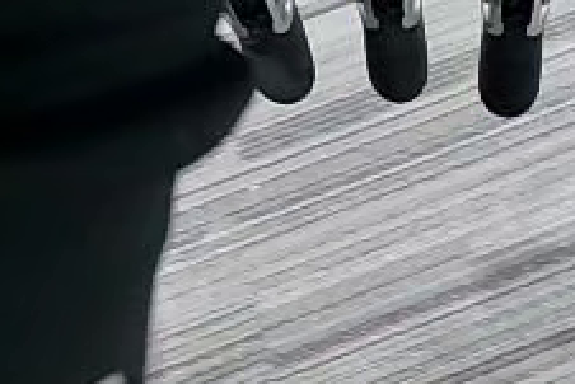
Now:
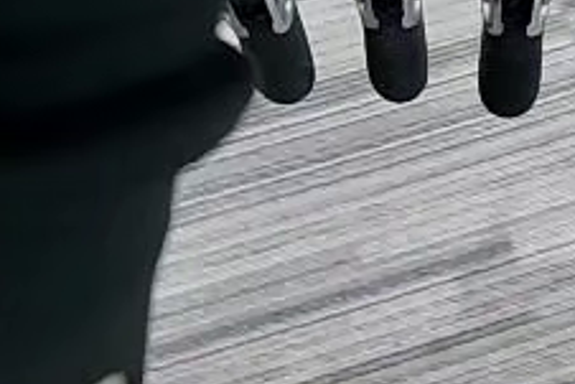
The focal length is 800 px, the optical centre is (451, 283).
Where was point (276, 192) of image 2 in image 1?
[380, 189]
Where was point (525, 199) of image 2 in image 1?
out of view
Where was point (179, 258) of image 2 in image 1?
[289, 264]
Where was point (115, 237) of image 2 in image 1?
on the gripper
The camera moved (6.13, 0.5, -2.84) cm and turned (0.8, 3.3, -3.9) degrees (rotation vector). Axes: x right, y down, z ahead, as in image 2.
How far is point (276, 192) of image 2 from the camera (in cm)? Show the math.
In image 1: (380, 189)
Lens distortion: small
With the camera's turn undone = (380, 189) rotated by (-0.8, -3.3, 3.9) degrees = (340, 194)
Parallax in x = 340 - 276 = 64 px
Pixels from centre = 340 - 451 = -111 px
Depth = (focal length * move right - pixels from centre * move ahead) / parallax = (800 * 6.13 - (-111) * (-2.84)) / 64 = (4904 - 315.24) / 64 = 4588.76 / 64 = 71.7 cm
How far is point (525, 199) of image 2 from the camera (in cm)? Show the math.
In image 1: out of view, so can't triangulate
Estimated depth: about 70.3 cm
